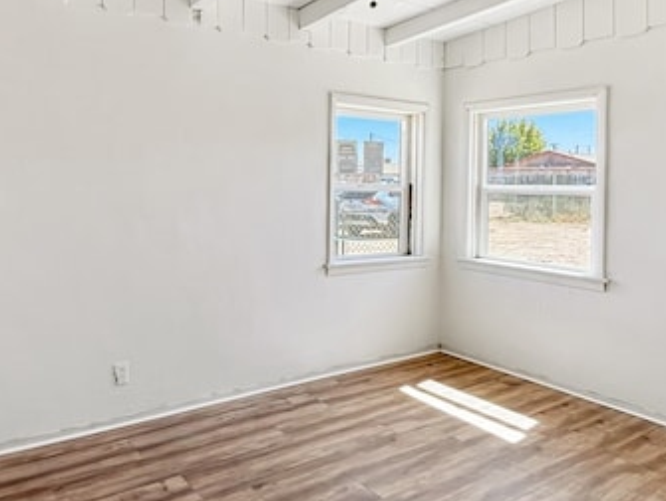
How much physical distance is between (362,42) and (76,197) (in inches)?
97.3

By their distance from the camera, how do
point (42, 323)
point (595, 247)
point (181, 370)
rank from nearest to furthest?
point (42, 323)
point (181, 370)
point (595, 247)

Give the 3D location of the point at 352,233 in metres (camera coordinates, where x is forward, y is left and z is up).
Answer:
(4.41, -0.12, 0.14)

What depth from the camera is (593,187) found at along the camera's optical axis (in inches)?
157

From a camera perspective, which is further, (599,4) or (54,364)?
(599,4)

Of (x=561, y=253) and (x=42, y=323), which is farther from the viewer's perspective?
(x=561, y=253)

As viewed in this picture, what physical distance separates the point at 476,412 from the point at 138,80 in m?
2.90

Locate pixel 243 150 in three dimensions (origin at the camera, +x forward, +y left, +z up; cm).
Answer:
(355, 61, 67)

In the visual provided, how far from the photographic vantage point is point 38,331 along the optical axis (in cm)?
277

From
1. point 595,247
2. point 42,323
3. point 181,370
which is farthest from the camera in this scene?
point 595,247

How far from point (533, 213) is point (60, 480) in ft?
11.9

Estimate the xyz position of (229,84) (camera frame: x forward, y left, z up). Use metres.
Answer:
(3.45, 0.68, 1.08)

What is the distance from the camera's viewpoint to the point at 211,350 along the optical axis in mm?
3511

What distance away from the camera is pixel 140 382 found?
3189 millimetres

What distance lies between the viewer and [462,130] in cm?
467

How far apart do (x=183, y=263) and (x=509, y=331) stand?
2.56m

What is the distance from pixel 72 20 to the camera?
274cm

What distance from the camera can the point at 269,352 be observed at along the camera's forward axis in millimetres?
3817

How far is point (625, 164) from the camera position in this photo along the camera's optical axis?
150 inches

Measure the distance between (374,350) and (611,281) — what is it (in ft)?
5.45

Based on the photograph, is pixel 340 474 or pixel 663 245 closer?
pixel 340 474

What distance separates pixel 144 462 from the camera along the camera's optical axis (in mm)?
2743

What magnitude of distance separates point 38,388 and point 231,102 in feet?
6.78
